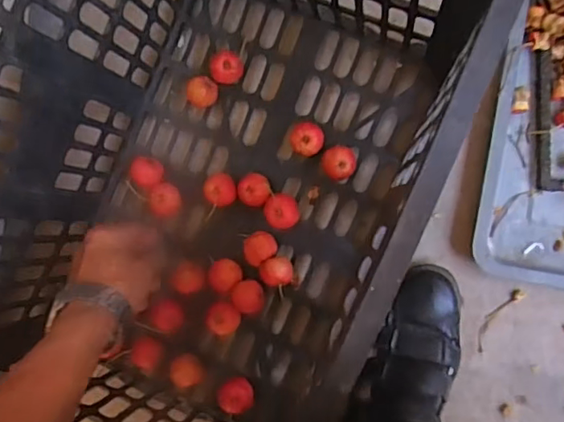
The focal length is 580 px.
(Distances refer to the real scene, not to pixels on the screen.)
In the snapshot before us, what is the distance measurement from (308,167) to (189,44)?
187 millimetres

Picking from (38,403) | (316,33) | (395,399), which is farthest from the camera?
(316,33)

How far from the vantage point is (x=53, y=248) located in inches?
22.56

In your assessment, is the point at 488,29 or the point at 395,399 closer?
the point at 488,29

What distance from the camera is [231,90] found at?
61.4cm

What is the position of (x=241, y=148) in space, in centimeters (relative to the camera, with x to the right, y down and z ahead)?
(-4.4, -6.7, 62.0)

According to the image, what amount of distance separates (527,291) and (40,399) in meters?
0.458

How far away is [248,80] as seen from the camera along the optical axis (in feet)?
2.004

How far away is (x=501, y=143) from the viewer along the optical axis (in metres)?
0.568

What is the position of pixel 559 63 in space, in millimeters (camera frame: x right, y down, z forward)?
(272, -144, 564)

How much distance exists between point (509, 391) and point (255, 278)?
0.282 meters

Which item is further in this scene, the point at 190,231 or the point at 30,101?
the point at 190,231

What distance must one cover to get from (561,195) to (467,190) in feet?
0.309

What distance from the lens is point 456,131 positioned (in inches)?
13.05

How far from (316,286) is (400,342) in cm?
10.3

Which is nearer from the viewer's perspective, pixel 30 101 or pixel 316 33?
pixel 30 101

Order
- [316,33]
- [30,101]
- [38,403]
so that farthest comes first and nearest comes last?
[316,33], [30,101], [38,403]

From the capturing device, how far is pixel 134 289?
455 millimetres

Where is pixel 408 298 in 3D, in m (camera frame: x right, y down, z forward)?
(0.125, 0.086, 0.568)

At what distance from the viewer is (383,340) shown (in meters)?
0.564

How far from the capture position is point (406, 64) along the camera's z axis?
0.575 meters

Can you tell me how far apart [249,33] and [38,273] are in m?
0.325

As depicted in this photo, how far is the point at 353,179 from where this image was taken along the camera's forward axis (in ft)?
1.963
